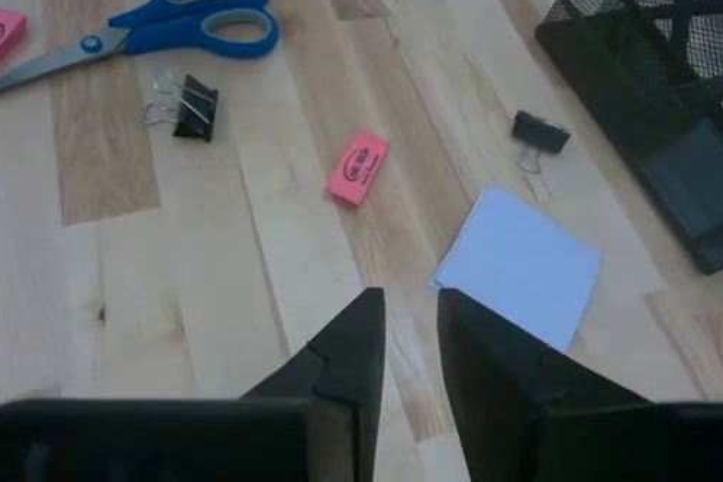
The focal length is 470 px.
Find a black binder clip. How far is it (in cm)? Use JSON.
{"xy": [190, 113], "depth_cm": 25.3}
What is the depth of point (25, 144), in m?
0.243
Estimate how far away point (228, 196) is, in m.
0.250
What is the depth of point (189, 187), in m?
0.248
